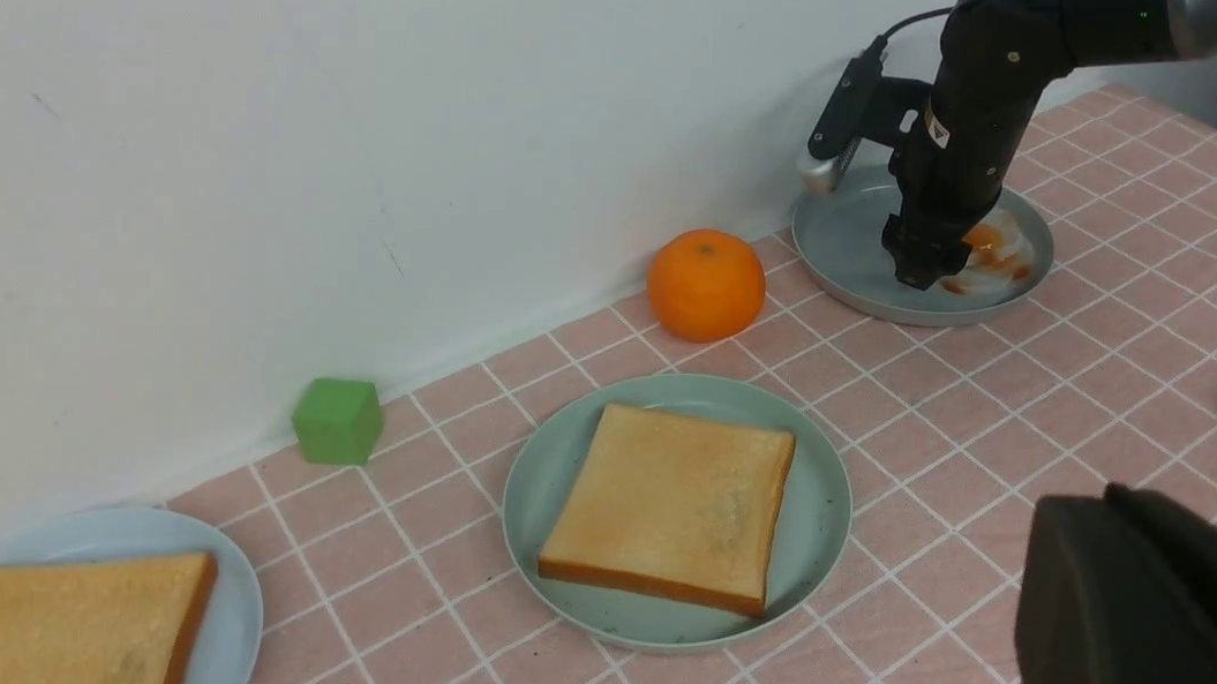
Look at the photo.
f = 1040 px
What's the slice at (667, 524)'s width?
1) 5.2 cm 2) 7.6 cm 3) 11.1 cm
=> 3)
